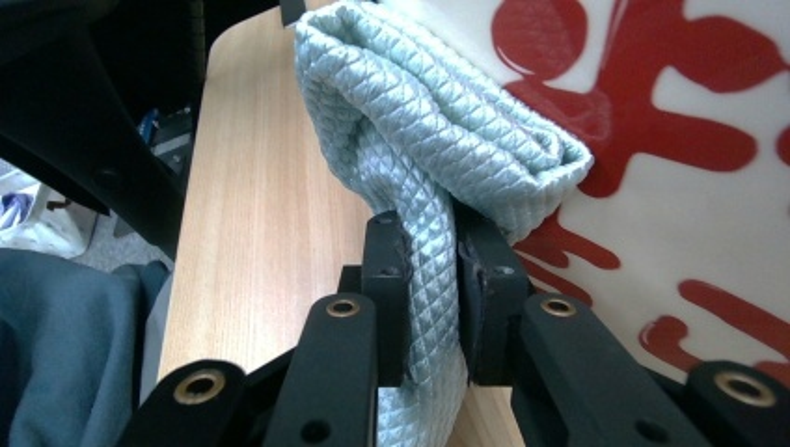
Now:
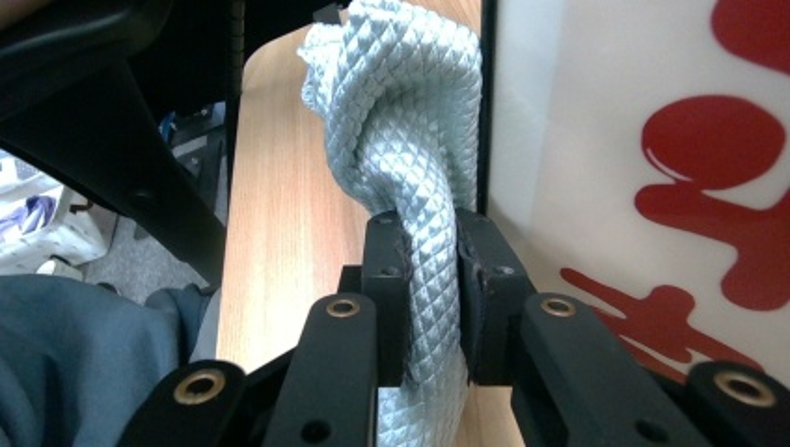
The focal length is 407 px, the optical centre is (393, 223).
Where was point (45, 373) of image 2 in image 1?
[0, 332]
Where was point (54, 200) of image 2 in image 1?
[31, 197]
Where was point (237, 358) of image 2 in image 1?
[187, 311]
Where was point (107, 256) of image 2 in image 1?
[85, 254]
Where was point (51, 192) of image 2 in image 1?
[27, 190]
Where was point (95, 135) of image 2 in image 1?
[59, 108]
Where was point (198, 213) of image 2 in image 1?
[166, 193]
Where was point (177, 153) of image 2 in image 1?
[159, 151]
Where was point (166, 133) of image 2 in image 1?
[148, 130]
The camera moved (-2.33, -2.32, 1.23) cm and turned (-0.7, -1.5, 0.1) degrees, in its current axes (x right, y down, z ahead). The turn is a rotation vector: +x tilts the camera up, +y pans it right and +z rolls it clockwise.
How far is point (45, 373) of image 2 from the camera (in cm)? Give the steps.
Same point in image 1: (0, 332)
Lens distortion: small
Without the rotation = (0, 332) rotated by (0.7, 1.5, -0.1) degrees = (21, 325)
Parallax in y = 325 - 373 = -48 px
Pixels from centre = 325 - 223 = 102 px
Depth = (focal length * move down - pixels from centre * move ahead) / parallax = (407 * (-2.32) - 102 * 1.23) / (-48) = (-944.24 - 125.46) / (-48) = -1069.7 / (-48) = 22.3 cm
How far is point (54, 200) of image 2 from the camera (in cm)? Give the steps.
Same point in image 1: (31, 197)
Lens distortion: small
Without the rotation = (31, 197) rotated by (0.7, 1.5, -0.1) degrees = (49, 193)
Parallax in y = 193 - 200 = -7 px, too small to triangulate
Depth by eye: about 122.6 cm
